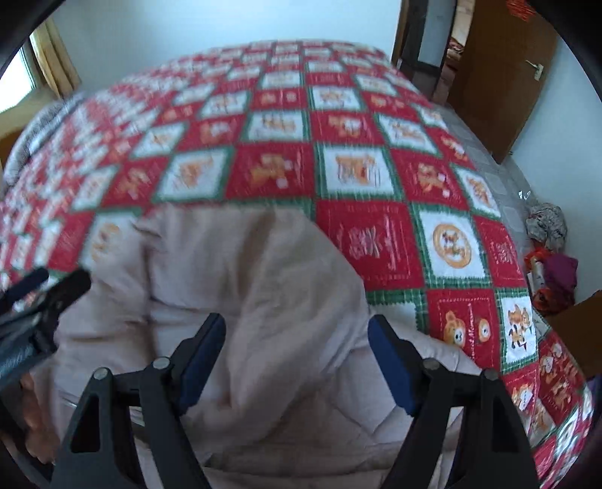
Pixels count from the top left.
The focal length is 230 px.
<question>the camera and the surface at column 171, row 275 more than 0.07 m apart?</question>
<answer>yes</answer>
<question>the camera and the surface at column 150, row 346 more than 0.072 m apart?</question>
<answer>yes</answer>
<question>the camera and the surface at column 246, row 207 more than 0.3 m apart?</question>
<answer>no</answer>
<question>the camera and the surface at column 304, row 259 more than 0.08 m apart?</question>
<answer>yes</answer>
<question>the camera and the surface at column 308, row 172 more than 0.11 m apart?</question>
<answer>yes</answer>
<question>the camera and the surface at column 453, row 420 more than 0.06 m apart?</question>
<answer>yes</answer>
